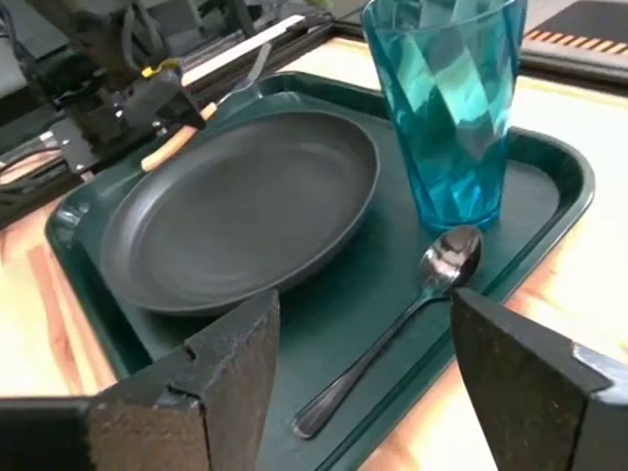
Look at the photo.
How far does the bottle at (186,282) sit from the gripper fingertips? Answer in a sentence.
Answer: No bottle in view, so I can't say.
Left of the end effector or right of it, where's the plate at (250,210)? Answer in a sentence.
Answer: To center on the plate at (250,210), the arm must translate left.
